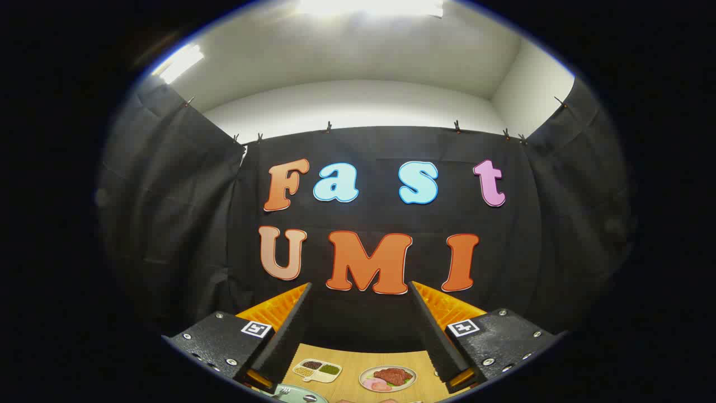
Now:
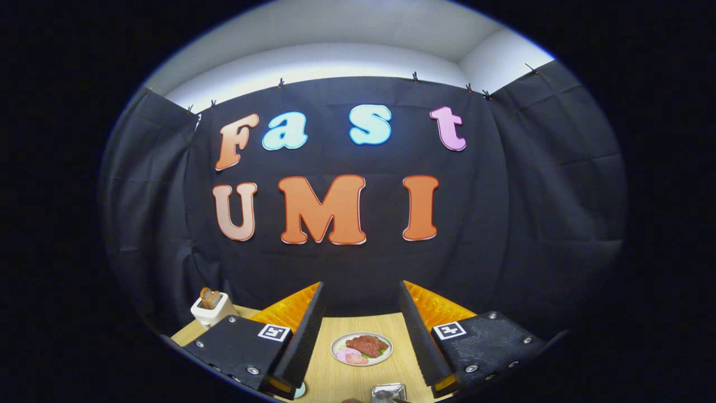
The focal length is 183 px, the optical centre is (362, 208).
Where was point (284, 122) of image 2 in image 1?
[335, 173]
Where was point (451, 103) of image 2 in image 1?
[491, 154]
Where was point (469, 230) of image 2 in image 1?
[502, 281]
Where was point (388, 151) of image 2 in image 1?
[434, 210]
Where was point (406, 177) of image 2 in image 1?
[450, 236]
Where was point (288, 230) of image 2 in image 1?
[334, 277]
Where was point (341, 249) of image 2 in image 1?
[383, 298]
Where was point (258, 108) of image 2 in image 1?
[307, 153]
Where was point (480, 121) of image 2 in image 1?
[517, 169]
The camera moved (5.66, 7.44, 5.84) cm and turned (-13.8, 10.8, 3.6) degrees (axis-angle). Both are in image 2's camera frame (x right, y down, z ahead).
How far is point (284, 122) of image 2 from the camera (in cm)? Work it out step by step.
Same point in image 1: (335, 173)
Lens distortion: too large to triangulate
Estimated depth: about 71.5 cm
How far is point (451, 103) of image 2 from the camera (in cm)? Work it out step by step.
Same point in image 1: (491, 154)
Lens distortion: too large to triangulate
Estimated depth: about 74.2 cm
